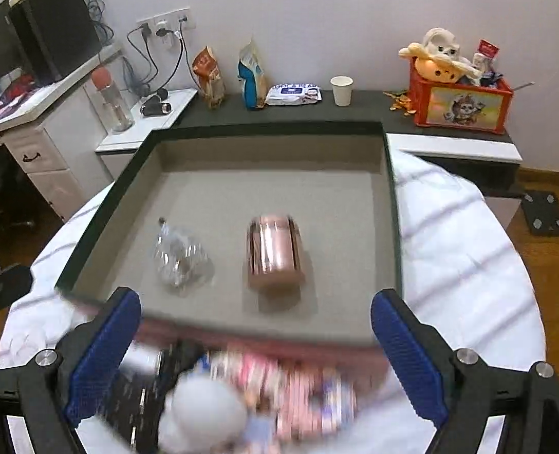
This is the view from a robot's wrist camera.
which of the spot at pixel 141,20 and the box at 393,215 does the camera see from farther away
the spot at pixel 141,20
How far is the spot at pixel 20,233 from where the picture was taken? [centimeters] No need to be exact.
144 centimeters
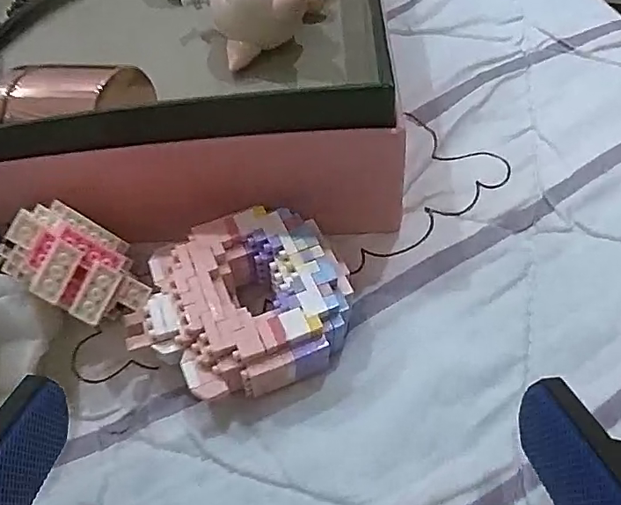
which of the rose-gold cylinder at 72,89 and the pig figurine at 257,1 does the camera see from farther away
the pig figurine
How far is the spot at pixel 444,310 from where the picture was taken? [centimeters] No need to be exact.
16 centimeters
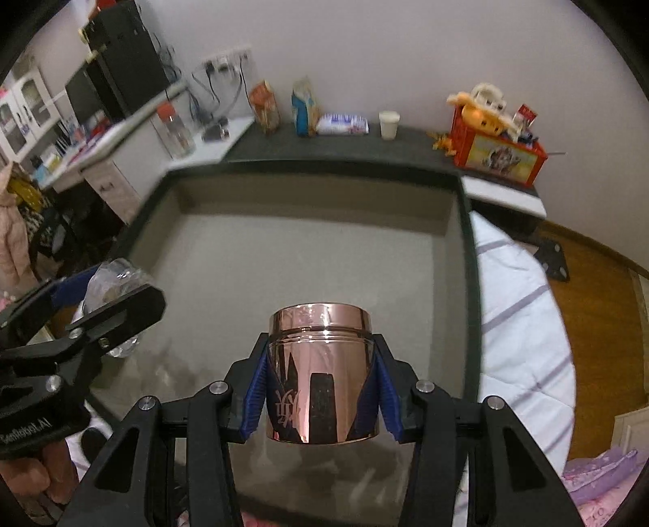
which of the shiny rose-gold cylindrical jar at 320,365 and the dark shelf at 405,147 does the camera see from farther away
the dark shelf
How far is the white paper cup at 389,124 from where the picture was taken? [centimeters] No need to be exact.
73 centimeters
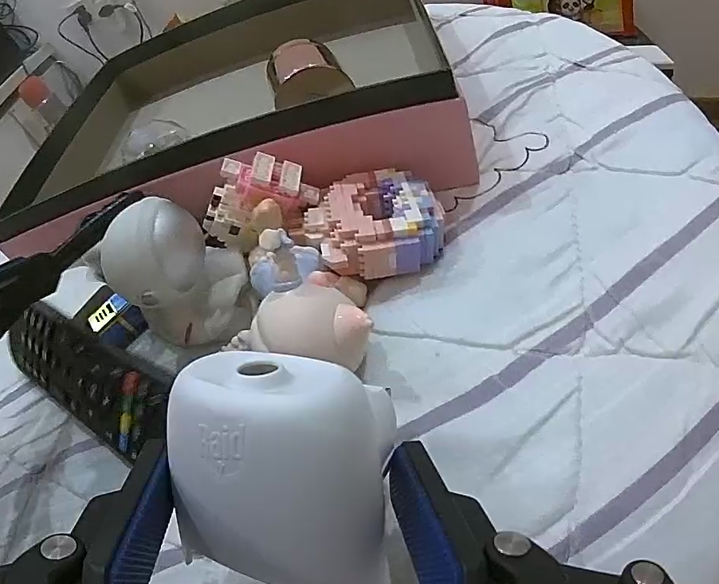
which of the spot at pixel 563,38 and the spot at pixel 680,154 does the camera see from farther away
the spot at pixel 563,38
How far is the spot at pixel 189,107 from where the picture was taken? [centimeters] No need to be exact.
36 centimeters
